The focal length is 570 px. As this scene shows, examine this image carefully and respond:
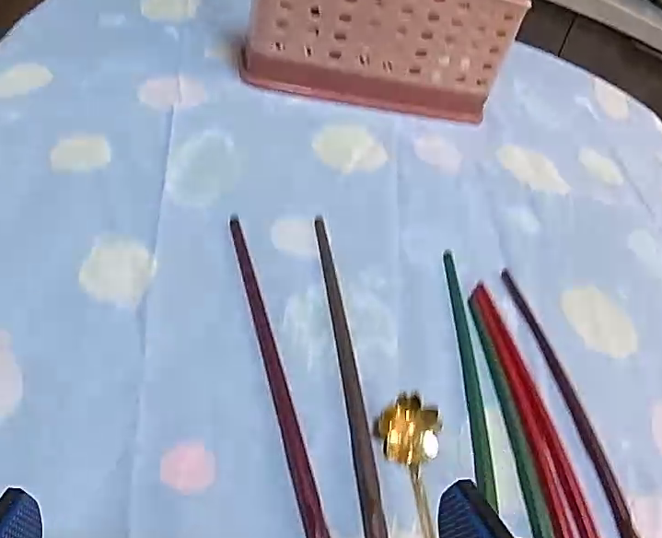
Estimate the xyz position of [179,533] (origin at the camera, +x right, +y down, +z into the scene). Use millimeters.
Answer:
(-47, 85, 163)

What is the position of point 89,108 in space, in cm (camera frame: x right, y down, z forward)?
(-14.0, -10.0, 30.9)

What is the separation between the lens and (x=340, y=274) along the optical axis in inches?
10.37

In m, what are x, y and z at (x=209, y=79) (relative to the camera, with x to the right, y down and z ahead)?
(-0.078, -0.129, 0.361)

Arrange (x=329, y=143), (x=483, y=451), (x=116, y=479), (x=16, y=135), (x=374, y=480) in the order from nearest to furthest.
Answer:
(x=116, y=479) → (x=374, y=480) → (x=483, y=451) → (x=16, y=135) → (x=329, y=143)

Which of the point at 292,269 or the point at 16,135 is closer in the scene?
the point at 292,269

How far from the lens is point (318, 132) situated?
0.345 m

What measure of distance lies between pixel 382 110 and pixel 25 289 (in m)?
0.267

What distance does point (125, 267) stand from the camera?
0.232 metres

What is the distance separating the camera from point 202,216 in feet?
0.875

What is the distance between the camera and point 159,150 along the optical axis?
0.294 metres

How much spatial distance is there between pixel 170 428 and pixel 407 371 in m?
0.101

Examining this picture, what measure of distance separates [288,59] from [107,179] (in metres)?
0.156

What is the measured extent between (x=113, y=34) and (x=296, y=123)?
0.173m

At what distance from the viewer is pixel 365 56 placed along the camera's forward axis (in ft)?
1.189

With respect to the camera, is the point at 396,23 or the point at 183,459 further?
the point at 396,23

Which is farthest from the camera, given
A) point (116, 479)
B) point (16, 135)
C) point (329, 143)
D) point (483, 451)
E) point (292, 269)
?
point (329, 143)

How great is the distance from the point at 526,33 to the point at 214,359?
2.779 ft

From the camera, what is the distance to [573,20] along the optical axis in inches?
32.35

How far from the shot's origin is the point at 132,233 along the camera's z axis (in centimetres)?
24.7

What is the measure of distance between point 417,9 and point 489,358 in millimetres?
226

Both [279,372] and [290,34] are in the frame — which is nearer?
[279,372]

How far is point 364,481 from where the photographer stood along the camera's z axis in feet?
0.637
